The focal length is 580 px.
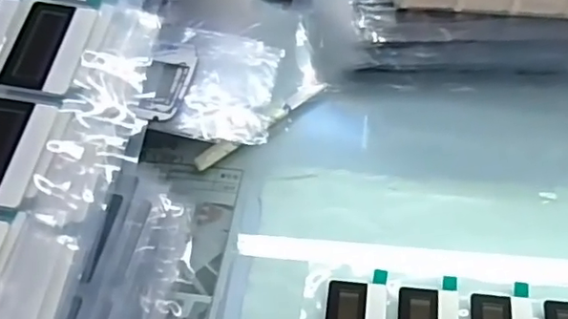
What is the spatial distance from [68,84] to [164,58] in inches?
3.60

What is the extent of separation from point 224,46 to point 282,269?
0.15 meters

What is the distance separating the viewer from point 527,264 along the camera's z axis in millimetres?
339

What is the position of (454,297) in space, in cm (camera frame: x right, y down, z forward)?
(9.9, 8.0, 32.5)

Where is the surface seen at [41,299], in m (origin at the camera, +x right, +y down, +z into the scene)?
(-0.103, 0.060, 0.247)

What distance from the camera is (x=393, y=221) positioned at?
14.34 inches

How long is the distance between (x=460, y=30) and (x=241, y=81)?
0.16m

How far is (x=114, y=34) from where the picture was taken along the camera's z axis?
1.055 ft

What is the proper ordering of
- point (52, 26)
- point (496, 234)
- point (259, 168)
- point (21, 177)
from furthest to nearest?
point (259, 168)
point (496, 234)
point (52, 26)
point (21, 177)

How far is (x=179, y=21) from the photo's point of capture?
1.367ft

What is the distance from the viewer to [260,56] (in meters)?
0.38

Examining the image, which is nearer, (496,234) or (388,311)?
(388,311)

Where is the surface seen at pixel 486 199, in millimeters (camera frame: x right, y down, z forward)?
(132, 26, 368)

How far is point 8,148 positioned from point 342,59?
23.1 cm

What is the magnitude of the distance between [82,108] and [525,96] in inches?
11.93

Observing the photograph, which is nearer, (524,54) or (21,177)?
(21,177)

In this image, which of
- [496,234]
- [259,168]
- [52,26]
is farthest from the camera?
[259,168]

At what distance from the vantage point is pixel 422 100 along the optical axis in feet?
1.38

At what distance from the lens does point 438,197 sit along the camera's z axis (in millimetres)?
372

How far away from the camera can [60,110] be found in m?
0.29

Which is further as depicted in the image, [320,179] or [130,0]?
[320,179]

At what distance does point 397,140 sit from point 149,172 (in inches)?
7.09

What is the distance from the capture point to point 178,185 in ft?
1.28
